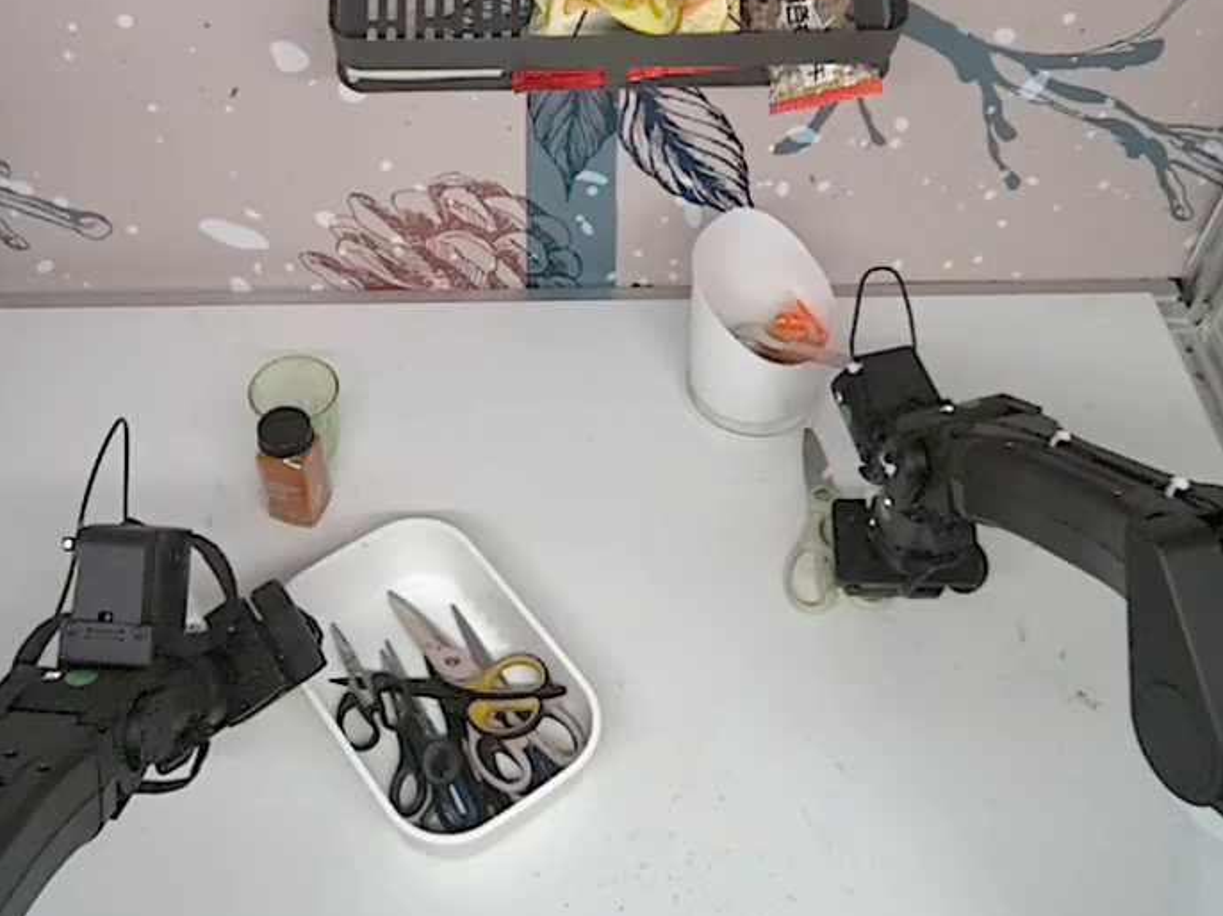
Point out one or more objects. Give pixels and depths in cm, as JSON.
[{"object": "red sweet pepper spice bottle", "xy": [295, 466], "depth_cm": 101.4}, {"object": "green glass cup", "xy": [284, 382], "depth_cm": 109.6}]
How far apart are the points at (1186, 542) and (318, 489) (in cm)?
66.4
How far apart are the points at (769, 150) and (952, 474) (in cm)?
50.9
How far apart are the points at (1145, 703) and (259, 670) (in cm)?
49.4
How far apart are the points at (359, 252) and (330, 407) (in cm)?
24.6
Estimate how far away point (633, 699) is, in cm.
97.0
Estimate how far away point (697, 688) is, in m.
0.971
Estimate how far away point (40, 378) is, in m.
1.184
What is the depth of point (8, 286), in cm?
126.8
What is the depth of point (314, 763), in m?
0.883
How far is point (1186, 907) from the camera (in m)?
0.626
